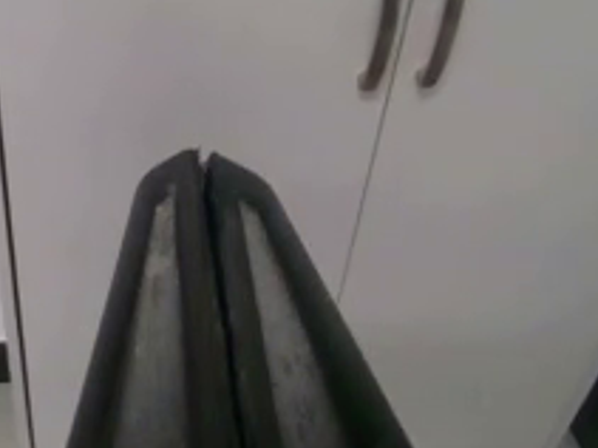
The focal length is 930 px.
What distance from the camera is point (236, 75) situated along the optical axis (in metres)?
0.554

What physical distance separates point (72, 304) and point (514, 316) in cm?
36.4

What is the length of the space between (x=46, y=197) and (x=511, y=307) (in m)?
0.398

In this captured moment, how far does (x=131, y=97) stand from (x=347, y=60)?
13.1 centimetres

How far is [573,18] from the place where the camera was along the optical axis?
595mm

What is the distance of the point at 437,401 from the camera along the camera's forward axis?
865 millimetres

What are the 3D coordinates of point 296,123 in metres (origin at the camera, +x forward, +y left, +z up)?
(0.594, 0.005, 0.063)

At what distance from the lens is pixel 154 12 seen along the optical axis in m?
0.508

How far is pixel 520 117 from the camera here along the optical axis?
2.107 feet

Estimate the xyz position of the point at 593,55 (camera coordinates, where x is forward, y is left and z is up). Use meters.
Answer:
(0.622, -0.179, 0.105)

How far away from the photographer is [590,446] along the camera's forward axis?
115.0 centimetres

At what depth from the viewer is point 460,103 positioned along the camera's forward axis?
2.036 ft

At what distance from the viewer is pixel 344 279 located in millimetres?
710

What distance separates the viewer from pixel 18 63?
503mm

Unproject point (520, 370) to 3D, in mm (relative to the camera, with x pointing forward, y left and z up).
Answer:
(853, -185, -127)
